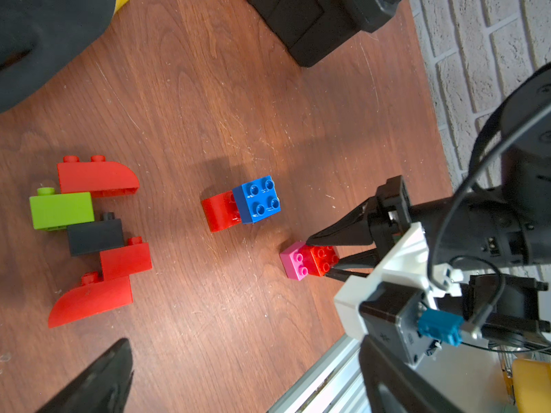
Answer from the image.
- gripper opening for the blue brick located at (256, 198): 3.6 cm.
